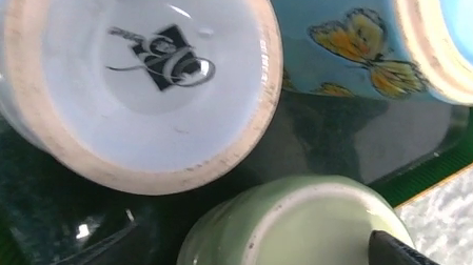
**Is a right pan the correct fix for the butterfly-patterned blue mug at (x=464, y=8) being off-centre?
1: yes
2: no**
1

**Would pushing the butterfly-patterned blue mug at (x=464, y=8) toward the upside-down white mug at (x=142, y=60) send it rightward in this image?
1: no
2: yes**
1

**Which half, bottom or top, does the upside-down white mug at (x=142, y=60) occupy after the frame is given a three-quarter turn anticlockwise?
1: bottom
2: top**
2

